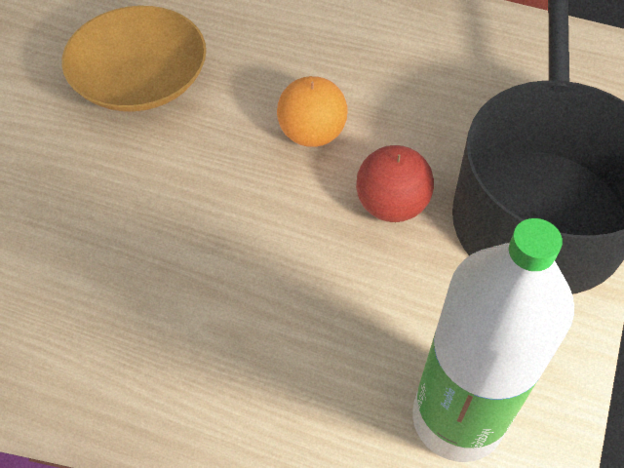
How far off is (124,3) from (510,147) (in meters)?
0.55

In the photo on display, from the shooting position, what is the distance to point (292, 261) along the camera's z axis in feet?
2.79

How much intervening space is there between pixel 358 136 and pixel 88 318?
1.225ft

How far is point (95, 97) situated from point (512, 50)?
0.53 m

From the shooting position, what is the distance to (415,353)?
79.3 centimetres

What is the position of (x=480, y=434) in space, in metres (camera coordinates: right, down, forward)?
(0.142, 0.169, 0.670)

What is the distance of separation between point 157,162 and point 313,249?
0.711 ft

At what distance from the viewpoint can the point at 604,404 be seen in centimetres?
76.5

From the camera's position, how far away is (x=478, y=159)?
2.969 feet

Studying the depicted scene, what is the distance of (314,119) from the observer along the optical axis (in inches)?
34.70

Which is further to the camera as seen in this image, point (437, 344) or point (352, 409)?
point (352, 409)

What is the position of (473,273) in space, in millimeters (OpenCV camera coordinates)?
(111, 27, 547)

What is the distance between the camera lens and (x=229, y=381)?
776mm

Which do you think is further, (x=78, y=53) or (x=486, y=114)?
(x=78, y=53)

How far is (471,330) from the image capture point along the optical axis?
54.5cm

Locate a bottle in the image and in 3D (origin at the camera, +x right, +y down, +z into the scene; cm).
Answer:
(492, 342), at (12.3, 7.4, 53.9)

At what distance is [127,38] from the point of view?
101.7 cm

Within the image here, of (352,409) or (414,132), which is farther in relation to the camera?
(414,132)
